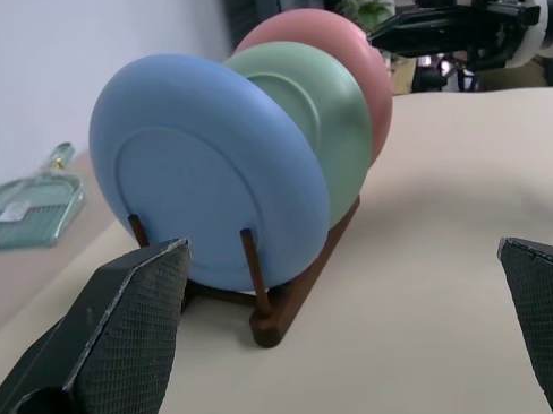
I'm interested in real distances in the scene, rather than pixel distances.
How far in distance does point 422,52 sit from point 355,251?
6.90 inches

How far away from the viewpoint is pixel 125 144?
0.984 ft

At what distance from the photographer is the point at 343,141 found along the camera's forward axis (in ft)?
1.11

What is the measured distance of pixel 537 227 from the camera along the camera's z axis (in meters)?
0.38

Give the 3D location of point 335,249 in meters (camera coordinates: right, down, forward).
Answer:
(0.055, 0.039, 0.407)

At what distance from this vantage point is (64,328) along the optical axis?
66mm

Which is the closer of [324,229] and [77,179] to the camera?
[324,229]

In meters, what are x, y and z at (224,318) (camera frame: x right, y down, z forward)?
(-0.040, 0.089, 0.356)

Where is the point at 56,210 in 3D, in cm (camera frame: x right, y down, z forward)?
(-26.2, 0.5, 54.8)

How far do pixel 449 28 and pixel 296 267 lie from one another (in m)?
0.21

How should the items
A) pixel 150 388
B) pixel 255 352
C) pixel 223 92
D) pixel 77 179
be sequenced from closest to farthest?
pixel 150 388 → pixel 223 92 → pixel 255 352 → pixel 77 179

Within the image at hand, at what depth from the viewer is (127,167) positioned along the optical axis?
0.31 m

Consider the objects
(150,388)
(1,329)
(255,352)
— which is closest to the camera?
(150,388)

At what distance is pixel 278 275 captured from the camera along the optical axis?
31.4 cm

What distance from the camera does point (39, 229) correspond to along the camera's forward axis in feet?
1.72

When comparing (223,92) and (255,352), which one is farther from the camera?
(255,352)

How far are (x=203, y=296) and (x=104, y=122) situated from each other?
6.41 inches

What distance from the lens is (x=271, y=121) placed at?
0.842 ft

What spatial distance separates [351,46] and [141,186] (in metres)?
0.22

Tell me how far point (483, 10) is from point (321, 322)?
26.0cm

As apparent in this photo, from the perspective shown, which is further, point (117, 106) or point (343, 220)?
point (343, 220)

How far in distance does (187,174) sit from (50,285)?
0.793 feet

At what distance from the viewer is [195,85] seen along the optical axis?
25.7 centimetres
